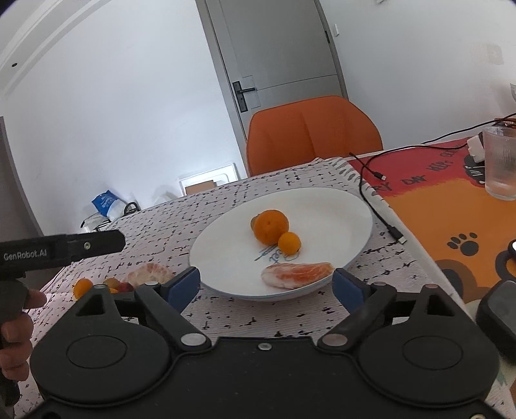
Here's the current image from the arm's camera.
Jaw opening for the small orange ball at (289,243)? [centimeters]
2.5
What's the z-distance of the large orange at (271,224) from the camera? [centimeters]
28.9
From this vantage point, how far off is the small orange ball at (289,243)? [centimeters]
25.8
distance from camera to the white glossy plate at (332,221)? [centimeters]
28.3
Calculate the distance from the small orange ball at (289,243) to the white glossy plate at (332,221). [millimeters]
64
